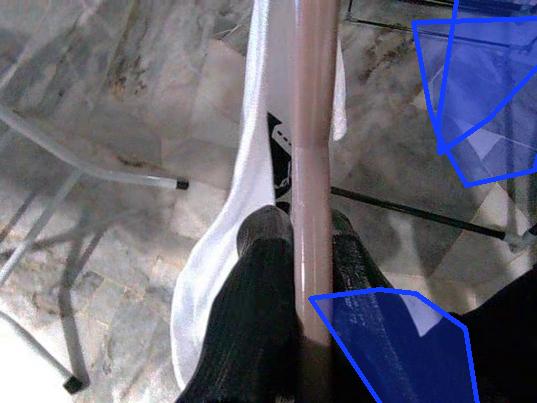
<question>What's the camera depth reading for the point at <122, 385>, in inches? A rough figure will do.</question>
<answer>The point at <122, 385> lies at roughly 27 inches from the camera.</answer>
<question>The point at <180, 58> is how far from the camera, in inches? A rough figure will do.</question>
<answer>The photo places the point at <180, 58> at a depth of 39 inches.</answer>
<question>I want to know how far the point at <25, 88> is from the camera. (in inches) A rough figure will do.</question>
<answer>The photo places the point at <25, 88> at a depth of 38 inches.</answer>
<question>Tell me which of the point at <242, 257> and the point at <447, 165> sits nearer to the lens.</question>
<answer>Of the point at <242, 257> and the point at <447, 165>, nearest the camera position is the point at <242, 257>.</answer>
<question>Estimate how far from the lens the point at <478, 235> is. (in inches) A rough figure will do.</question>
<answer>The camera is separated from the point at <478, 235> by 30 inches.</answer>
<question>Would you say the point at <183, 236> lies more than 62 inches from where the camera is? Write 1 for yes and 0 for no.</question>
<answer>0</answer>
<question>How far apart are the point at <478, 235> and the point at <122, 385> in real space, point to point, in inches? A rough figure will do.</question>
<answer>The distance separating the point at <478, 235> and the point at <122, 385> is roughly 32 inches.</answer>
